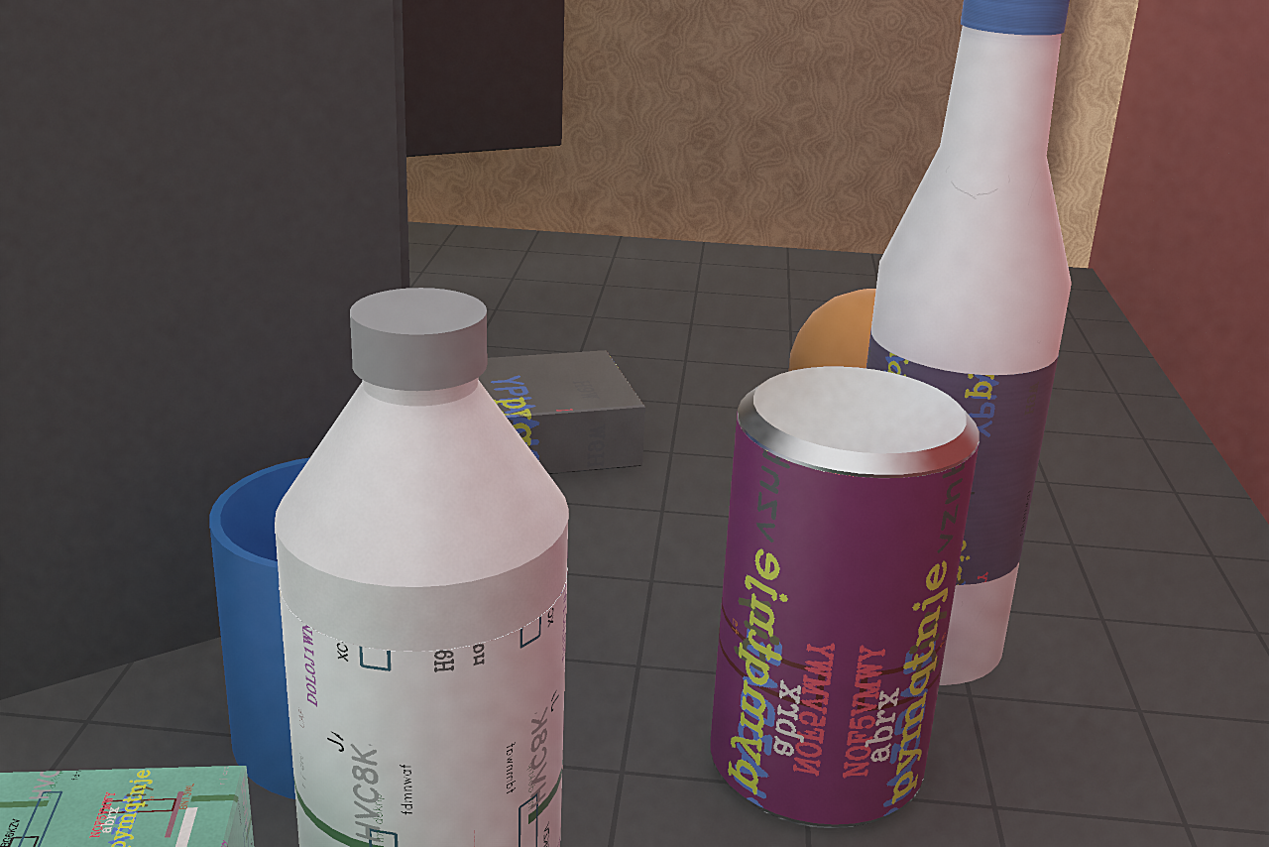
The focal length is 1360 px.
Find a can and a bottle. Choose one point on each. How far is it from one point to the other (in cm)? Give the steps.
Can: at (838, 590), depth ≈ 35.9 cm
Bottle: at (424, 600), depth ≈ 29.3 cm
Difference across the image ≈ 9.9 cm
Depth difference = 35.9 - 29.3 = 6.6 cm
Distance = √(difference across the image² + depth difference²) = √(9.9² + 6.6²) = 11.9 cm
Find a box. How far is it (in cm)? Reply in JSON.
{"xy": [570, 409], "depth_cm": 58.6}
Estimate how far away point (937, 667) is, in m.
0.387
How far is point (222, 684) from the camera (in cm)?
44.7
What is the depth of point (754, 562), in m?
0.371
